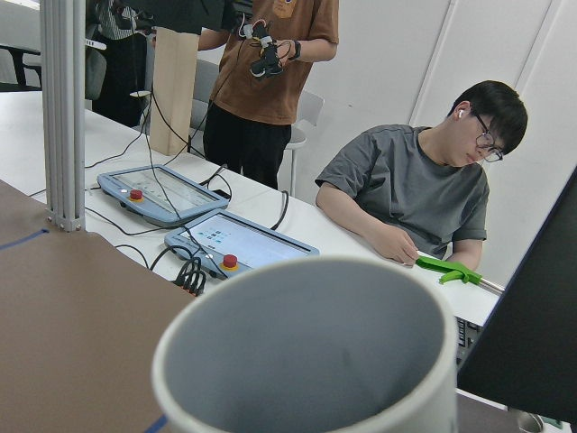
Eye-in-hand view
From where the picture was taken, pixel [233, 283] is about 0.15 m away.
From the camera's viewpoint, the closer of pixel [125, 144] and pixel [546, 161] is pixel [125, 144].
Of the pair pixel [235, 13] and pixel [146, 275], the one farther out is pixel [235, 13].
